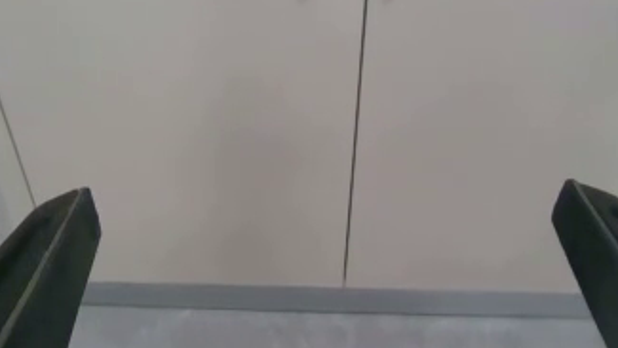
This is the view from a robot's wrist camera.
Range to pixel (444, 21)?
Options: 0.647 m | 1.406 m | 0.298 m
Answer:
0.647 m
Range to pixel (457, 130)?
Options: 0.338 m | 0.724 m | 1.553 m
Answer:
0.724 m
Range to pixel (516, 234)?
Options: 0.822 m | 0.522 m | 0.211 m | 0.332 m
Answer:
0.822 m
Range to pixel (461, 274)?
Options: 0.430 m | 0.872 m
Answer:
0.872 m
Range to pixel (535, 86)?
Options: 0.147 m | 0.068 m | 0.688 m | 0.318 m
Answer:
0.688 m
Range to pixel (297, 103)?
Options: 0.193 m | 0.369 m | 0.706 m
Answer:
0.706 m
